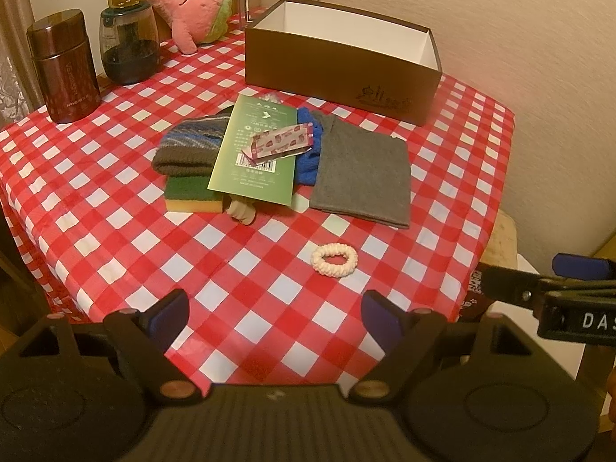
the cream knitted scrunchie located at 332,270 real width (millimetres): 51
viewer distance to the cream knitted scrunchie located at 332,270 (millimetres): 349
